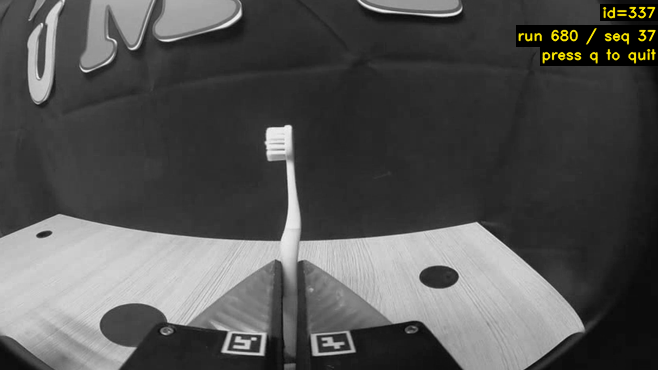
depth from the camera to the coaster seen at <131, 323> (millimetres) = 184
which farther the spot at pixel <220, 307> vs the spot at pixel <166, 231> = spot at pixel <166, 231>
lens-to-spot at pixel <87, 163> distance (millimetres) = 345
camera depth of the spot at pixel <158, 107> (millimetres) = 302
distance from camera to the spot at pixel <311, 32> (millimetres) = 263
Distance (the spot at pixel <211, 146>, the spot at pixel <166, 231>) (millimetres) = 242
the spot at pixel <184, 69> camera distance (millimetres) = 277
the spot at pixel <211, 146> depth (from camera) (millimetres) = 335
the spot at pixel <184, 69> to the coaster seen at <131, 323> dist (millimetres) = 390
